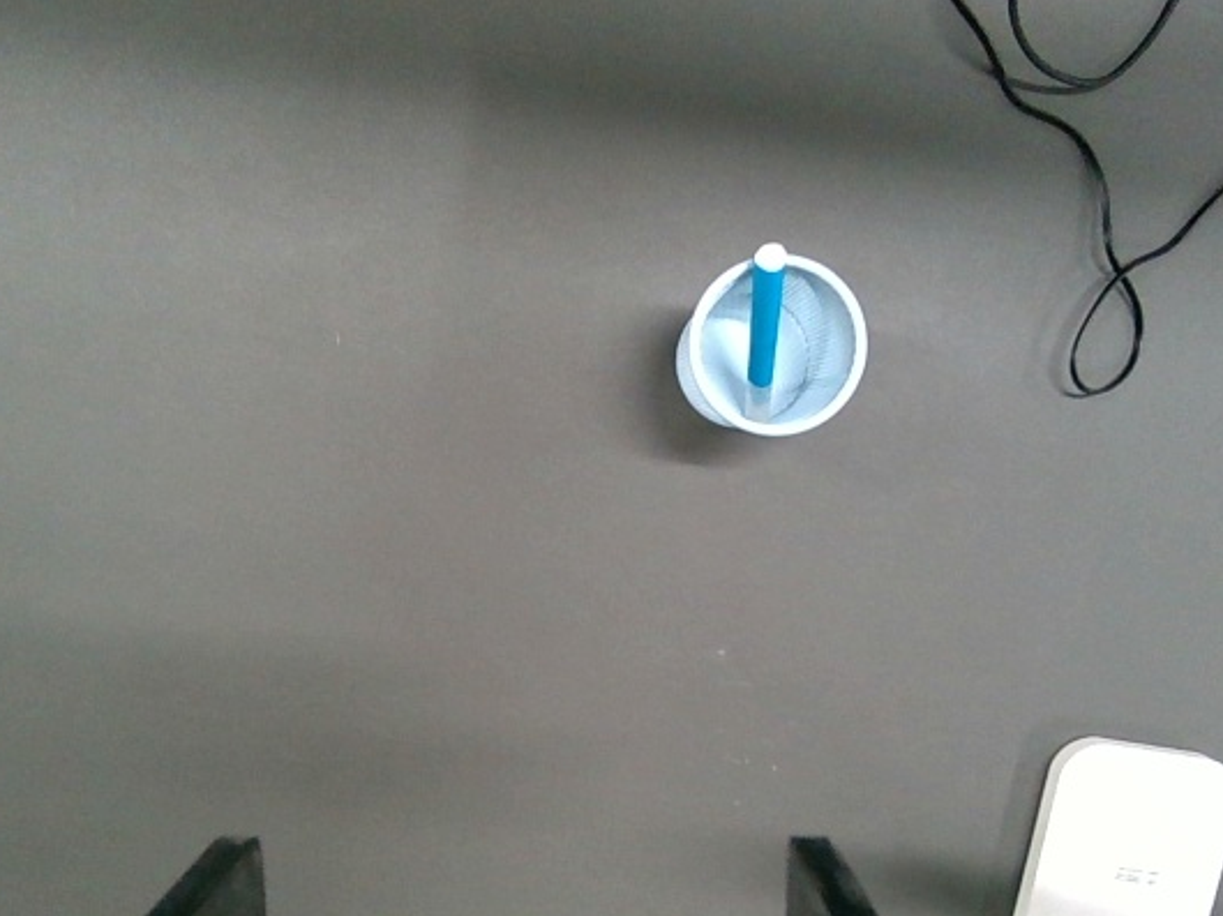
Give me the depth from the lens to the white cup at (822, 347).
19.8 in.
